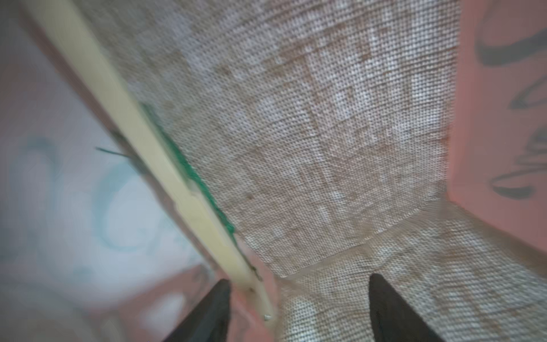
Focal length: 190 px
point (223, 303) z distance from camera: 0.085m
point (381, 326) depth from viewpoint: 0.077m
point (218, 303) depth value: 0.079m
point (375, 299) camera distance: 0.081m
